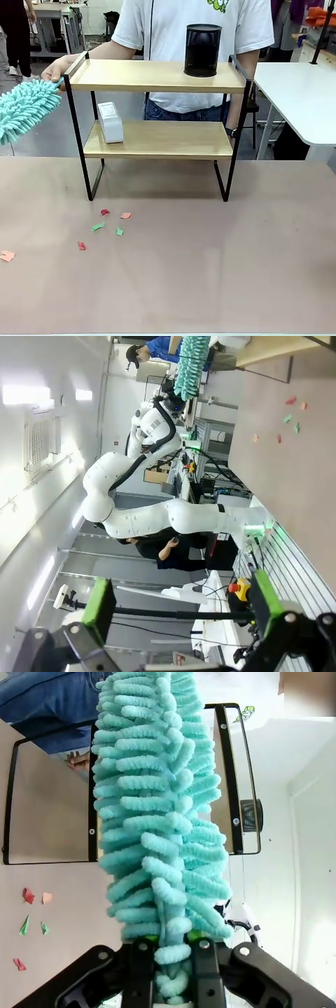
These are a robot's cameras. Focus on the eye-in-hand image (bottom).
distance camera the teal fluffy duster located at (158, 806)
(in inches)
4.4in
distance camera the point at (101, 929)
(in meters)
0.691m
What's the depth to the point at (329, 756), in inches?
88.2in
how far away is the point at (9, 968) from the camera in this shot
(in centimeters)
29.9cm
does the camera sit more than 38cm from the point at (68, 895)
yes
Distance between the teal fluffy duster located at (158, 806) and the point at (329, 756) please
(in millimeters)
2892mm
